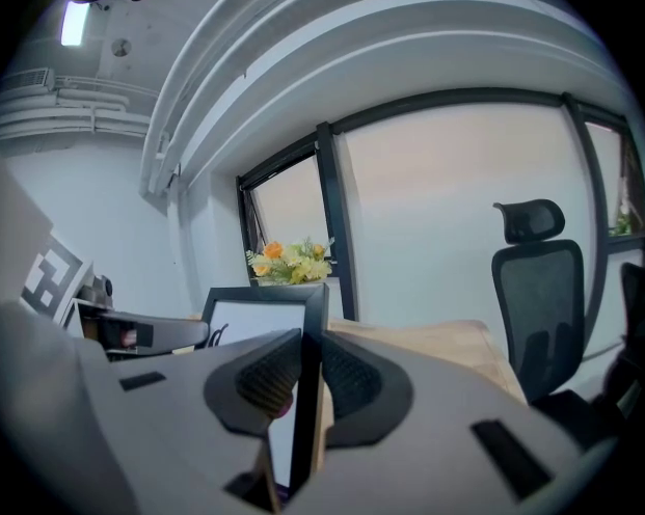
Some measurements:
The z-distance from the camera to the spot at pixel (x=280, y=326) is 12.0 centimetres.
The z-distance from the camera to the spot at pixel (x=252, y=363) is 5.9 centimetres.
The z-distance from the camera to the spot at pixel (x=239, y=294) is 13.7 centimetres.
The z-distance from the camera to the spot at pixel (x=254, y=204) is 131.3 centimetres.
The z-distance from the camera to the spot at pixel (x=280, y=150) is 98.2 centimetres.
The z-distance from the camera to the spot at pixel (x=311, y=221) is 107.5 centimetres.
